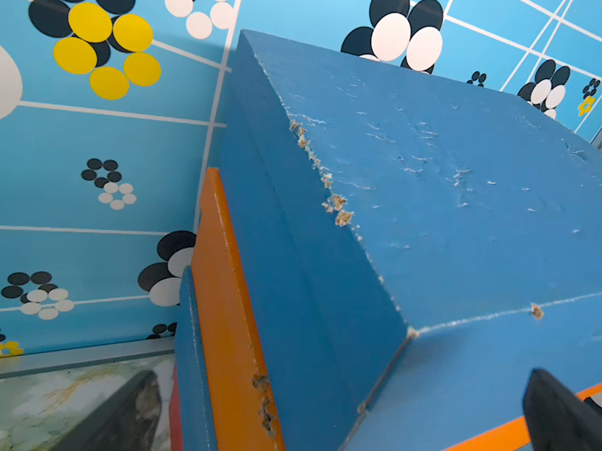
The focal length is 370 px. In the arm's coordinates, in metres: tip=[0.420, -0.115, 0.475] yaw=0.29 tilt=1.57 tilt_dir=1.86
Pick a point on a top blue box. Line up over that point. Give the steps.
Top blue box: pixel (455, 252)
Where the gripper would land: (334, 389)
Offset right in the picture ≈ 0.047 m
Offset up in the picture ≈ 0.058 m
Picture right, in the arm's axes = (cos(yaw), sin(yaw)) = (cos(0.29), sin(0.29)) = (0.958, 0.286)
Picture up, in the arm's axes = (-sin(yaw), cos(yaw)) = (-0.286, 0.958)
Move = offset right × picture right + offset up × picture up = 0.047 × (0.958, 0.286) + 0.058 × (-0.286, 0.958) = (0.028, 0.069) m
New position = tip + move = (0.420, -0.115) + (0.028, 0.069) = (0.448, -0.046) m
Distance to move = √(0.028² + 0.069²) = 0.074 m
Lined up already (within 0.02 m)? 0.074 ≥ 0.02, so no
